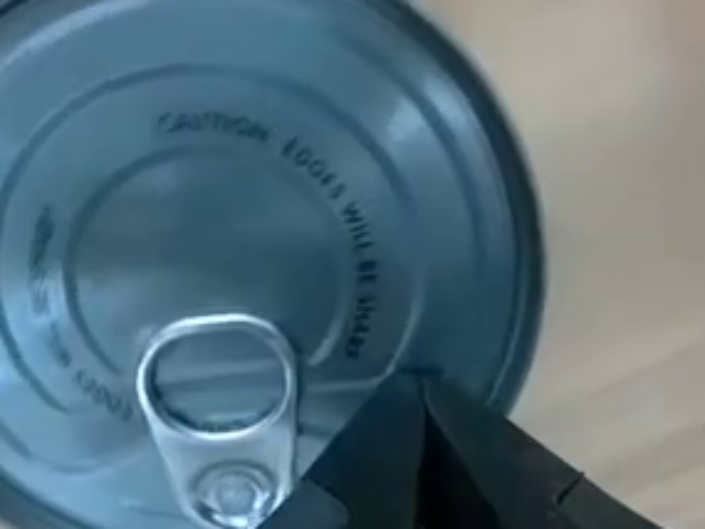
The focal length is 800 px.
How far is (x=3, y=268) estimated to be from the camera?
4.67 inches

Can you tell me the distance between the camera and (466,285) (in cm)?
12.1

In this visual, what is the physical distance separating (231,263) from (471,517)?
58mm

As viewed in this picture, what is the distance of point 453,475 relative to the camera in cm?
8.0

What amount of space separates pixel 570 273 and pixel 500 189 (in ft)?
0.080

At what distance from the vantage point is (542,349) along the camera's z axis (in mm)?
138

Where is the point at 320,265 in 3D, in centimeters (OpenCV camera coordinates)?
(-0.5, 0.0, 12.0)

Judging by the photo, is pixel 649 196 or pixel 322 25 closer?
pixel 322 25

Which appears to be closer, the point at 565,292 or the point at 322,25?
the point at 322,25

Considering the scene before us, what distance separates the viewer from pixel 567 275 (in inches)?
5.29

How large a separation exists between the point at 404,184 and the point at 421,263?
0.012m

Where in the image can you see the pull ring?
(213, 374)

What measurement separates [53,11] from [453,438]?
78 millimetres

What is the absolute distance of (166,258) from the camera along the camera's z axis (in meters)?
0.119

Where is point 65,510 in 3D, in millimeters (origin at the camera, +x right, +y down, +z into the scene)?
(-47, 40, 129)

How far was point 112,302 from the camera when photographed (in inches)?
4.75

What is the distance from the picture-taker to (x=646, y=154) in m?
0.129
